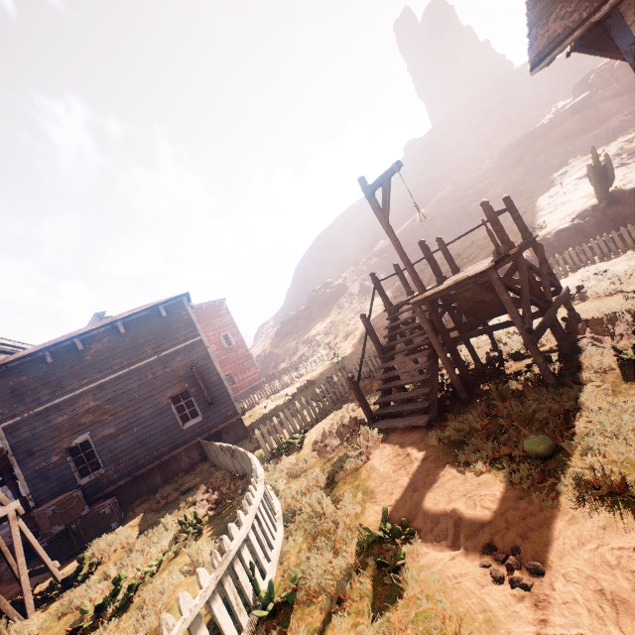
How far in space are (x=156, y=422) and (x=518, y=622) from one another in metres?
14.0

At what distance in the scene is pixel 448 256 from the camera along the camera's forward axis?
355 inches

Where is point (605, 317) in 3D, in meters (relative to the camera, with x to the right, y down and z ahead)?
(5.86, 0.01, 6.45)

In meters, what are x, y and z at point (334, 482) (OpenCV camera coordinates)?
(0.33, 3.11, 5.97)

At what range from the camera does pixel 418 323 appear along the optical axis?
308 inches

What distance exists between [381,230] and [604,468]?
65060mm

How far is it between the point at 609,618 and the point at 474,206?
1686 inches

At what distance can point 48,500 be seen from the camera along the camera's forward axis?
469 inches

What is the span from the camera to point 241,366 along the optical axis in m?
34.5

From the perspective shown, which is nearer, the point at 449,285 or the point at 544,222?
the point at 449,285

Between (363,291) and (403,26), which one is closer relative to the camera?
(363,291)

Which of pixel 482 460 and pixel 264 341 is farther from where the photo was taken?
pixel 264 341

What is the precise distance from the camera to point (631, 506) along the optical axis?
2906mm

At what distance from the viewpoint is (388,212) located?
7426mm

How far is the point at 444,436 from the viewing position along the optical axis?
551 centimetres

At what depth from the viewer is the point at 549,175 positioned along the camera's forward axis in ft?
102

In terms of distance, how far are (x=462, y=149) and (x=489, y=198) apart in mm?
29767

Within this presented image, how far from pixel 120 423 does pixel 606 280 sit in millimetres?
18202

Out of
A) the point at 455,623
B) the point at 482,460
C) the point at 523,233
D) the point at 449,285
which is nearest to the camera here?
the point at 455,623

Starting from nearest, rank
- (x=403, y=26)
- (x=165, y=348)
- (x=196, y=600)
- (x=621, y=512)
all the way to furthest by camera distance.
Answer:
(x=621, y=512)
(x=196, y=600)
(x=165, y=348)
(x=403, y=26)

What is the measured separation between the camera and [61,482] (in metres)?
12.1

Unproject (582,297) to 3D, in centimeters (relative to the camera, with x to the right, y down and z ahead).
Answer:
(796, -61, 952)

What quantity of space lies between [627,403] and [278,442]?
8.19 metres
